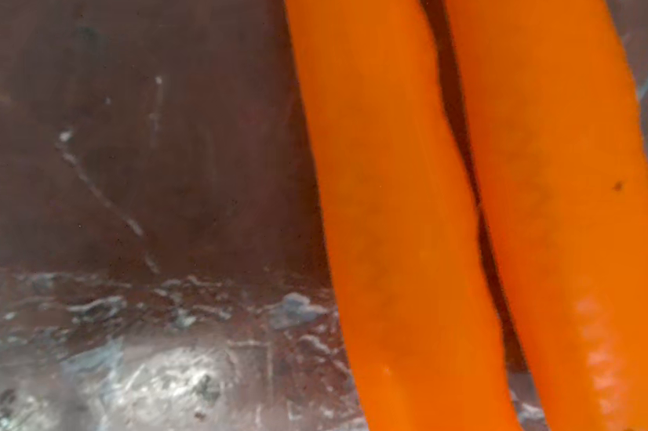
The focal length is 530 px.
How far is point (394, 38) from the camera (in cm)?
7.9
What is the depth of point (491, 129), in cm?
8.6
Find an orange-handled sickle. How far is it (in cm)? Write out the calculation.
Pixel: (421, 327)
Endpoints: (318, 186), (457, 152)
Size in the image = √((457 - 318)² + (186 - 152)²) = 143 px
True size ≈ 2.3 cm
Distance from the camera = focal length · true size / size in the image = 530 · 2.3 / 143 = 8.5 cm
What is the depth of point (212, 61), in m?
0.09
